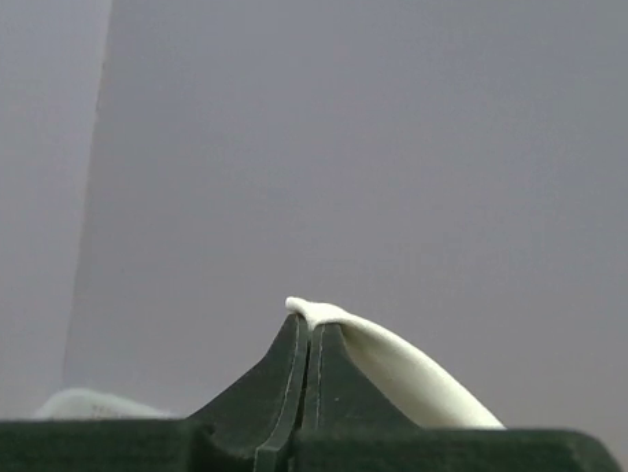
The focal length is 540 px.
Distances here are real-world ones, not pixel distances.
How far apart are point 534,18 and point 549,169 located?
0.546ft

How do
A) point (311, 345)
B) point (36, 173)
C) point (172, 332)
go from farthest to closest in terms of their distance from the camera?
point (172, 332) → point (36, 173) → point (311, 345)

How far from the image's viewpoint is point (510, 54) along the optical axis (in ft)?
1.92

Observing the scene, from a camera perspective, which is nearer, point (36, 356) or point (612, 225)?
point (612, 225)

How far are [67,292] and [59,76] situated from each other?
305 millimetres

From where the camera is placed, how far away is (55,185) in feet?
1.99

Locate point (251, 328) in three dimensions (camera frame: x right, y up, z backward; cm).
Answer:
(-8.5, -12.7, -73.6)

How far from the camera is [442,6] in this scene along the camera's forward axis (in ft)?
1.90

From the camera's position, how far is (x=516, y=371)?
2.342 ft

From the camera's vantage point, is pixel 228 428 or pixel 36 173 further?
pixel 36 173

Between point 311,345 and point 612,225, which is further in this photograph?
point 612,225

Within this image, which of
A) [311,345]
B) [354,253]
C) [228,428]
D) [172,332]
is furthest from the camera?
[172,332]

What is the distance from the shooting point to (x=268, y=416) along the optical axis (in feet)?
0.26

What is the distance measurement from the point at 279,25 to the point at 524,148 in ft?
1.02

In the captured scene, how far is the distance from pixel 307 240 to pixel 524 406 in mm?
387

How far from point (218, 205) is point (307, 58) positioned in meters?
0.21

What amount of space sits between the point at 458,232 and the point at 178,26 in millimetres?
402

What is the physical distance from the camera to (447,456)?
32 mm

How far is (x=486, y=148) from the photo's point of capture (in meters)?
0.62

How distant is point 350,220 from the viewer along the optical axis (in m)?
0.67

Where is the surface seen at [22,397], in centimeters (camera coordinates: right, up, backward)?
(-37.4, -20.7, -69.1)

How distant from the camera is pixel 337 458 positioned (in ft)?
0.10

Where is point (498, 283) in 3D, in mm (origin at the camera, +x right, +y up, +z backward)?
(236, -61, -673)
